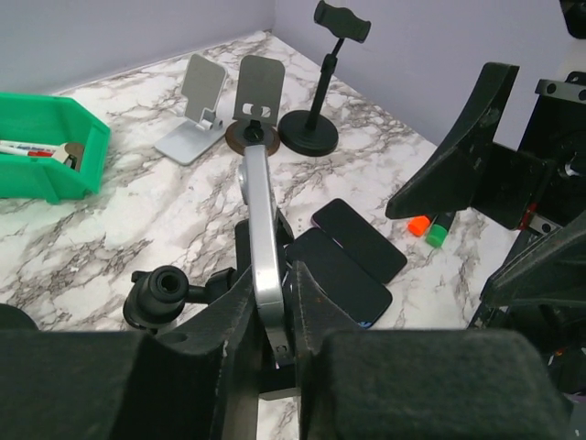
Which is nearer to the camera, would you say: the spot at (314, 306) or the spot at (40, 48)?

The spot at (314, 306)

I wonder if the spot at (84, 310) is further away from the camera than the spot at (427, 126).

No

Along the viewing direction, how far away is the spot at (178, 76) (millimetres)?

About 680 mm

